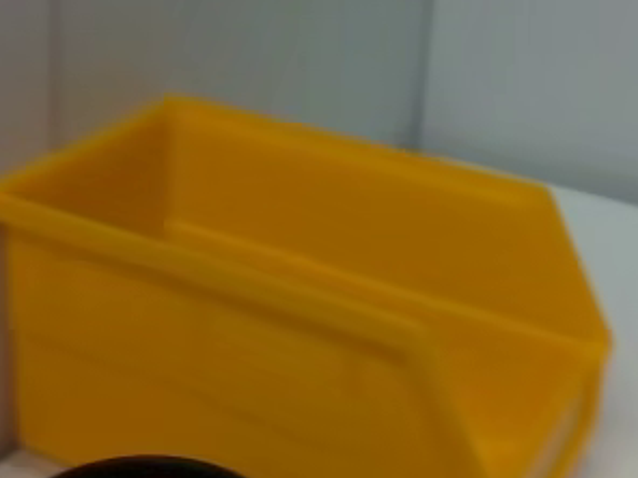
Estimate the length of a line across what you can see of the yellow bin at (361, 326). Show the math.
Real size ≈ 23.8 cm
Edge pixels: (10, 276), (591, 421)
Apparent size = sqrt((591 - 10)^2 + (421 - 276)^2) = 599 px
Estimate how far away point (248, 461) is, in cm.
48.2
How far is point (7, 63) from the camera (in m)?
0.50
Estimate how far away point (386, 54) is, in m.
0.83
